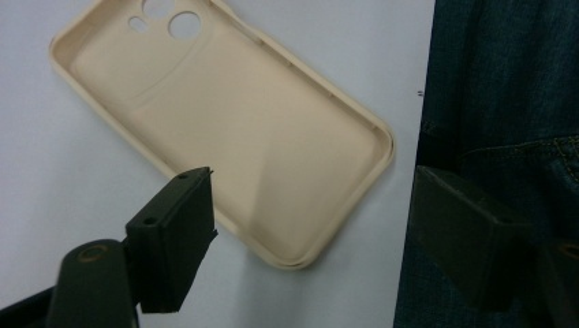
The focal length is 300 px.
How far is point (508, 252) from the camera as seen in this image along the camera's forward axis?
66 mm

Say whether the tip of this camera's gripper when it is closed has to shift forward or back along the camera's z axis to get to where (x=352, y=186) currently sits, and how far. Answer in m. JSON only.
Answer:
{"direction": "forward", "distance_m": 0.029}

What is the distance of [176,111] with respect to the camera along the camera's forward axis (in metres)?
0.152

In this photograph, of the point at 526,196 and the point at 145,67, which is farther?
the point at 526,196

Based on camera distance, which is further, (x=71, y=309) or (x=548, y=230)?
(x=548, y=230)

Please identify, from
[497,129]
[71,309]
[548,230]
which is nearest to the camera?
[71,309]

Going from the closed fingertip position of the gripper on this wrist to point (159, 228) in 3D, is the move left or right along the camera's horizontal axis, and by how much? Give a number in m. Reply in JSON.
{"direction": "left", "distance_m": 0.038}

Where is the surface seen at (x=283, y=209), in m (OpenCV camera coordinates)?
(-0.003, 0.021, 0.141)

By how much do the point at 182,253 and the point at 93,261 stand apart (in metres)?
0.019

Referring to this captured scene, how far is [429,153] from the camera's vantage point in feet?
0.851

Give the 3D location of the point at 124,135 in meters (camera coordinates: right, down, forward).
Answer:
(-0.081, -0.014, 0.146)

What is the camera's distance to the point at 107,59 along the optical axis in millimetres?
159

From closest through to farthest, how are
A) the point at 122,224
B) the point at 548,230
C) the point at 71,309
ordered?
the point at 71,309, the point at 122,224, the point at 548,230

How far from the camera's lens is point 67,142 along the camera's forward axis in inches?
5.89

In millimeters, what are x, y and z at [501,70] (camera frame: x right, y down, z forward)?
(144, -64, 199)

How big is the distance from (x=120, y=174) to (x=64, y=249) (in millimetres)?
43

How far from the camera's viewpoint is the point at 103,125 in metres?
0.151

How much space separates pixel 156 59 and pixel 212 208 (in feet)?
0.342

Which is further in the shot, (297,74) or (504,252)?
(297,74)

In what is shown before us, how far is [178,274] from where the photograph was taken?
7.1 cm

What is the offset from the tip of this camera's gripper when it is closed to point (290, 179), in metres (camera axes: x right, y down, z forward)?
(-0.009, 0.000, 0.030)

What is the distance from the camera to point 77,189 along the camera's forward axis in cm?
14.5

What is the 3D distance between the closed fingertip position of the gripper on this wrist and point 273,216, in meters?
0.036

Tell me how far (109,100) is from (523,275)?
0.592 feet

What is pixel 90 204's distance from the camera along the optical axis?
0.143 metres

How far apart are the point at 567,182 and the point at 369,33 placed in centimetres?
13.3

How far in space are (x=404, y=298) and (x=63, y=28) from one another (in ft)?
0.834
